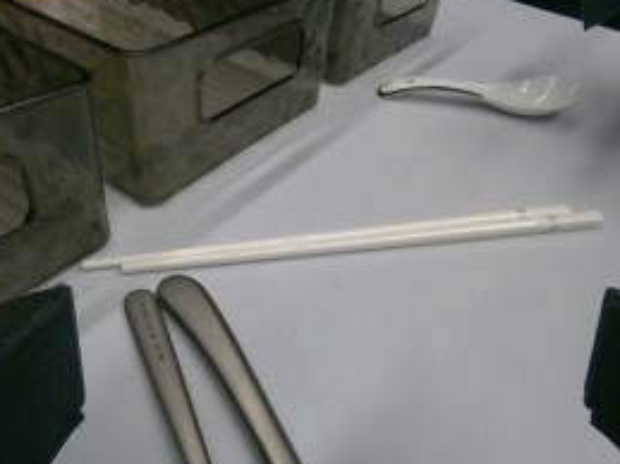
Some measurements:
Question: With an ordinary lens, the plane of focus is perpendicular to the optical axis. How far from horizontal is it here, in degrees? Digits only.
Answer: 48

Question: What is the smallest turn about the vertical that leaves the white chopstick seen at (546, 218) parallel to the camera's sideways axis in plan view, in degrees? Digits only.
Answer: 15

